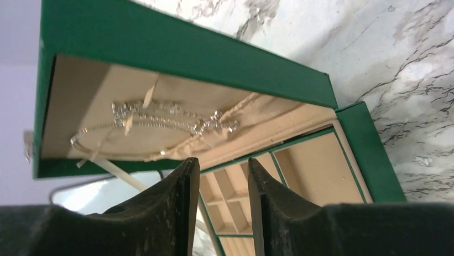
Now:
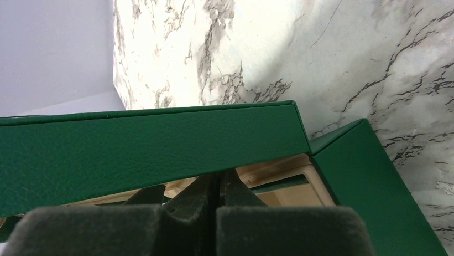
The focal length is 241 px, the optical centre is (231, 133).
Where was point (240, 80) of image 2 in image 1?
hidden
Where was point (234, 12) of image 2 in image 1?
[276, 13]
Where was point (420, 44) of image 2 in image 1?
[422, 60]
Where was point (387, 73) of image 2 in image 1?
[396, 77]
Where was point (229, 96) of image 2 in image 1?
hidden
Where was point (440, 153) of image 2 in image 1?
[421, 136]
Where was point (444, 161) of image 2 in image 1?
[423, 141]
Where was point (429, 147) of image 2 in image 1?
[415, 131]
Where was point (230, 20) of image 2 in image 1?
[270, 19]
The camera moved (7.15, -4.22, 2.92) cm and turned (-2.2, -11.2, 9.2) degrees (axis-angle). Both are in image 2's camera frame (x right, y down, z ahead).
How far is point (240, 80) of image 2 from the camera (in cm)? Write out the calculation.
Match in image 1: hidden, so can't triangulate
Depth ≈ 23.4 cm
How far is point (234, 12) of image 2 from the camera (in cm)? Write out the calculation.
Match in image 1: (276, 13)
Lens distortion: small
Without the rotation = (276, 13) rotated by (2.2, 11.2, -9.2) degrees = (306, -15)
Parallax in x = 306 - 234 = 72 px
Pixels from centre = 306 - 231 = 75 px
Depth = (focal length · move right - pixels from centre · move ahead) / parallax = (241 · 7.15 - 75 · 2.92) / 72 = (1723.15 - 219) / 72 = 1504.15 / 72 = 20.9 cm
